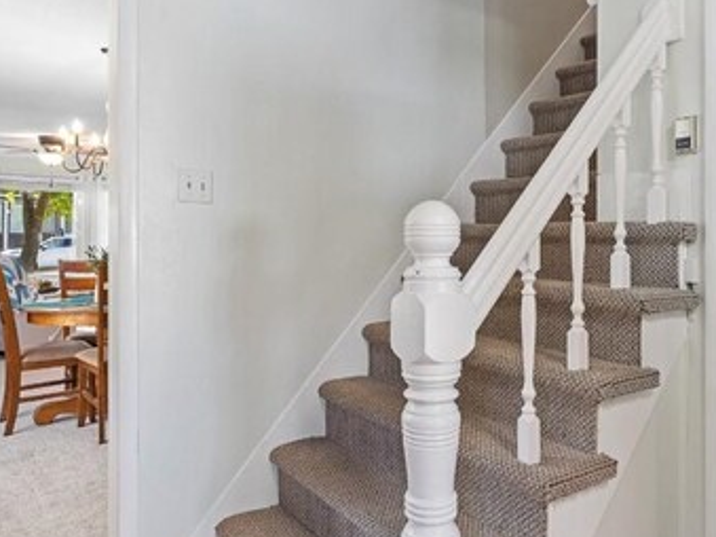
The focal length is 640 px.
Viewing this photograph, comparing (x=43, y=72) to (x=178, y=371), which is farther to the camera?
(x=43, y=72)

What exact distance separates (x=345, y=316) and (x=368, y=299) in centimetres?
12

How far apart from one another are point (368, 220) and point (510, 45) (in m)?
1.22

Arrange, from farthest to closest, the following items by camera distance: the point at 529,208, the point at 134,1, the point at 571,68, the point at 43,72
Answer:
the point at 43,72
the point at 571,68
the point at 134,1
the point at 529,208

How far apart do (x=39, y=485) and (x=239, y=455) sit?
1355mm

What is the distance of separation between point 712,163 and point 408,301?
1.06m

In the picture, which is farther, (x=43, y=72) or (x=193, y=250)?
(x=43, y=72)

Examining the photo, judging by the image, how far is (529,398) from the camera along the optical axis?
152 cm

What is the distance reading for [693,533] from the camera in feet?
5.85

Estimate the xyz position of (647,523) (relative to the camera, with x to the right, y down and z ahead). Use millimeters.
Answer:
(801, 700, 1710)

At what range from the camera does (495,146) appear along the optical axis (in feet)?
9.59

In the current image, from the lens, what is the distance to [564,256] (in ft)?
7.18

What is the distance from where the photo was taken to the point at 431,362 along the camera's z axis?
1.23m

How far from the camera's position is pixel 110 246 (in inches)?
82.5

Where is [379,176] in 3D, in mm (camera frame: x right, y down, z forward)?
(95, -378, 2596)

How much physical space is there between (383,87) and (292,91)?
428mm

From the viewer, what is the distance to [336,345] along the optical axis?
2505 millimetres

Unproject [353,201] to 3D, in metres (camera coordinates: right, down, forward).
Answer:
(-0.01, -0.27, 2.53)

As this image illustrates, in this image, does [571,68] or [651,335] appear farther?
[571,68]

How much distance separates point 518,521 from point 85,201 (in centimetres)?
1016

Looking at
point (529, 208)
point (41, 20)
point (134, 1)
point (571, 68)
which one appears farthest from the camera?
point (41, 20)

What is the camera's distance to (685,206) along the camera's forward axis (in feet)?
5.84

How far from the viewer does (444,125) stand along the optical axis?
278 centimetres
